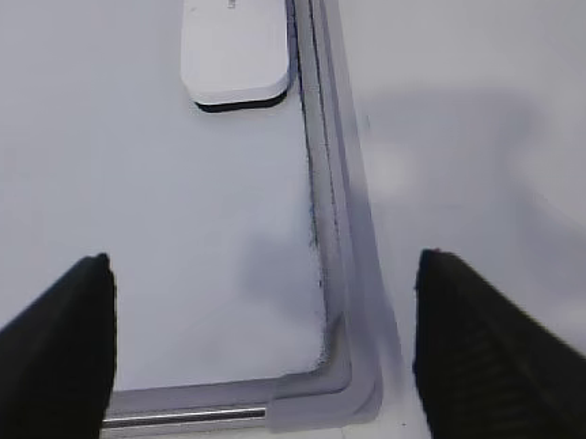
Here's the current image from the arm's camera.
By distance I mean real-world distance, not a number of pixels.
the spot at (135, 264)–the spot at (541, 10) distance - 283 mm
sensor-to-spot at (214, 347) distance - 307 mm
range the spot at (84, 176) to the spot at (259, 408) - 162 mm
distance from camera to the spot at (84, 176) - 362 mm
